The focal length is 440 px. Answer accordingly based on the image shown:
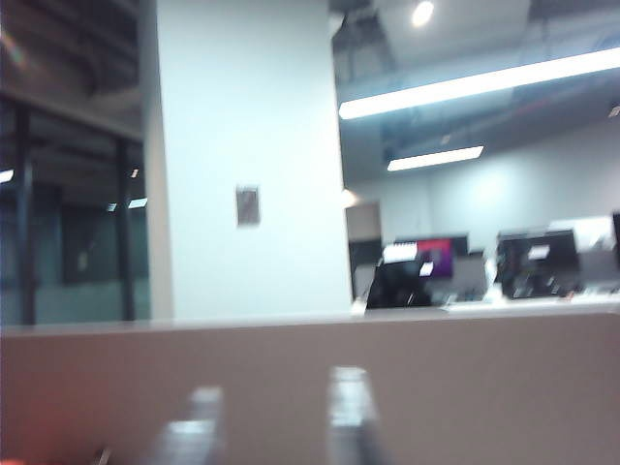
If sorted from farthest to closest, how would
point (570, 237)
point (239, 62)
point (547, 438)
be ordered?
1. point (570, 237)
2. point (239, 62)
3. point (547, 438)

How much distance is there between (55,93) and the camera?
2.649 metres

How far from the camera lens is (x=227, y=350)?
2.379 feet

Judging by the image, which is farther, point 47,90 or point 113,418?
point 47,90

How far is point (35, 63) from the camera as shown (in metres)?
2.540

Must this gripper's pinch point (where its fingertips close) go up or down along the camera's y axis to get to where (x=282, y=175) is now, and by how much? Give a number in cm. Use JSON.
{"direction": "up", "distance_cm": 30.2}

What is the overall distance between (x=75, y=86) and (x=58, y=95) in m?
0.121

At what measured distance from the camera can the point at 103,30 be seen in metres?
2.417

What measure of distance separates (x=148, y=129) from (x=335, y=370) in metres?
1.732

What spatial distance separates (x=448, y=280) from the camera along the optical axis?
135.69 inches

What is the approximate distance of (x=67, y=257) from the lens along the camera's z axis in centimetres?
346.0

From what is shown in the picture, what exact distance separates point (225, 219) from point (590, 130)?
4330 millimetres

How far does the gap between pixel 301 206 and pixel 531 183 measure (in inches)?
150.14

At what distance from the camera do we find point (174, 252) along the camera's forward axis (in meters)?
1.867

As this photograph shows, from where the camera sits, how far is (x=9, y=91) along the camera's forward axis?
2.442 metres

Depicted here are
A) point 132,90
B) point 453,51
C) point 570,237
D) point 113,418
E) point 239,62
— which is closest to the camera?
point 113,418

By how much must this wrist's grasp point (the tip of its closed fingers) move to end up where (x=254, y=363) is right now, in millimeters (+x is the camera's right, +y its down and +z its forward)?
(-90, 176, 614)

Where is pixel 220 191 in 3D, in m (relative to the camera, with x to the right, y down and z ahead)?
(-0.426, -0.178, 1.970)

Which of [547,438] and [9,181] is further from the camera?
[9,181]

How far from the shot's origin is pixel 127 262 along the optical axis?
11.821 ft

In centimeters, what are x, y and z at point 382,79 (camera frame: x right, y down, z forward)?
(40.1, -91.0, 265.8)

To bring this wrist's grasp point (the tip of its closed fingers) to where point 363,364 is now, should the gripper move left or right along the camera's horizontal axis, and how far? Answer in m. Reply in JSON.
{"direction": "right", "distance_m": 0.080}

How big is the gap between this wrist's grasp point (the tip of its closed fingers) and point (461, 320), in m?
0.557

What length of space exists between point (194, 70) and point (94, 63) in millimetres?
1096

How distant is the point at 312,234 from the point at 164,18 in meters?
1.156

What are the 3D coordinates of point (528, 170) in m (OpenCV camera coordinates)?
(2.415, -0.693, 5.022)
